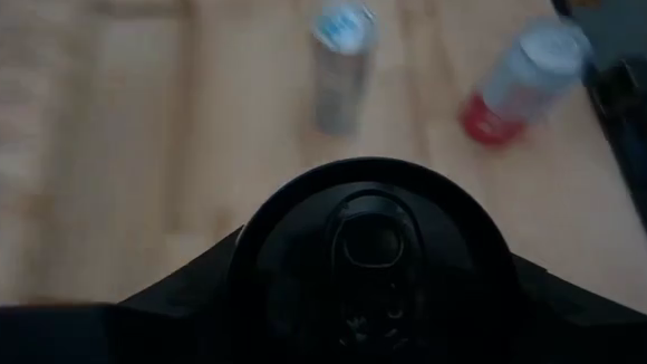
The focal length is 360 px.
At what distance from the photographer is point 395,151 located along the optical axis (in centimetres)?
38.8

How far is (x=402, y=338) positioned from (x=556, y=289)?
0.101 ft

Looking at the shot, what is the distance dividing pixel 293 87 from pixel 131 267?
25.3 centimetres

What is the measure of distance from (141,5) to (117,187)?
0.830 feet

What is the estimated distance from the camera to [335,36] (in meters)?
0.275

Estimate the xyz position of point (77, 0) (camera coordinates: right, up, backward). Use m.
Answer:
(-0.321, 0.236, -0.468)

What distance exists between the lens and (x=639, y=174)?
0.374m

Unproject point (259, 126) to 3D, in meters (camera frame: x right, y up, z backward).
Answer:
(-0.071, 0.061, -0.398)

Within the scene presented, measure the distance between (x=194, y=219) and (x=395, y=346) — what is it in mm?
319

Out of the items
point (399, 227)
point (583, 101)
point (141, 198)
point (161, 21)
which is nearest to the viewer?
point (399, 227)

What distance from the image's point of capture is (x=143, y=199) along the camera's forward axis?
366 mm

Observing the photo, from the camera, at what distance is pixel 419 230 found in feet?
0.254

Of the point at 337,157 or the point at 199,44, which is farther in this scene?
the point at 199,44

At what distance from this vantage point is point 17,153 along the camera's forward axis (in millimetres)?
386

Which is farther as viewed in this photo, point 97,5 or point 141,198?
point 97,5

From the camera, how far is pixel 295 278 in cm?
7.7

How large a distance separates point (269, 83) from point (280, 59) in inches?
1.40

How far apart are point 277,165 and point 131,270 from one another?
17.2 cm

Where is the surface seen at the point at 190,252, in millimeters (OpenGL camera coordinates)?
(-128, -68, -346)

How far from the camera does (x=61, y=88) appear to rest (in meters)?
0.417

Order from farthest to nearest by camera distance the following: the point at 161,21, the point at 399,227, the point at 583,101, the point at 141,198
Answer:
the point at 161,21, the point at 583,101, the point at 141,198, the point at 399,227

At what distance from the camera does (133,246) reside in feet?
1.143
